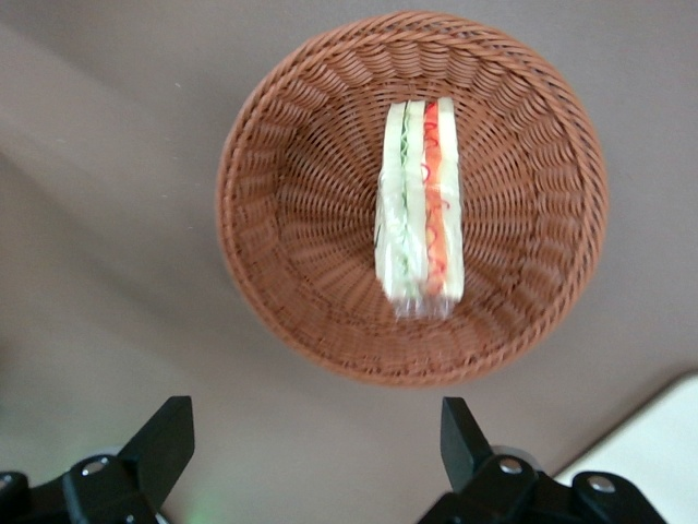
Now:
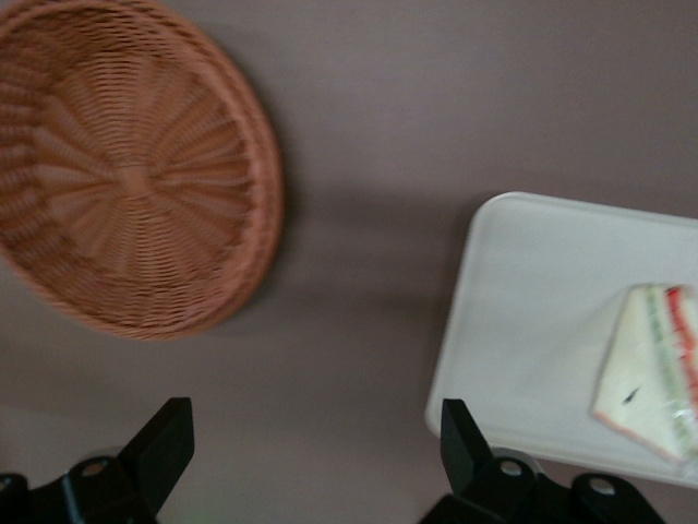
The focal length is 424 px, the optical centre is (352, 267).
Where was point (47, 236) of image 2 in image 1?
[266, 226]
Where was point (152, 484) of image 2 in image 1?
on the gripper
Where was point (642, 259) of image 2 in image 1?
out of view
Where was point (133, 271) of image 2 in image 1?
[334, 292]
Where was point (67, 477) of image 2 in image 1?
on the gripper
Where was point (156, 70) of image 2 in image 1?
[490, 128]
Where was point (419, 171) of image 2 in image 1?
[659, 324]
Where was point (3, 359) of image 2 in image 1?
[124, 304]
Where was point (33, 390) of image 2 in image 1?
[141, 343]
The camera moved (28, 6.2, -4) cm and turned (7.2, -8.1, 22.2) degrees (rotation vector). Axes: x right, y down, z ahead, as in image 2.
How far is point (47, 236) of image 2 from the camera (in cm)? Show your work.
Match in image 1: (266, 226)
Lens distortion: small
Without the rotation = (266, 226) rotated by (-7.2, 8.1, -22.2) degrees = (327, 302)
Disparity in x = 327 - 47 = 280 px
Pixels from centre = 327 - 352 = -25 px
Depth = (focal length * move right - pixels from centre * move ahead) / disparity = (424 * 28 - (-25) * (-4)) / 280 = (11872 - 100) / 280 = 11772 / 280 = 42.0 cm
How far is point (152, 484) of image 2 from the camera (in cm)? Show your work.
Match in image 1: it moves with the camera, so can't triangulate
Depth ~ 11.8 cm
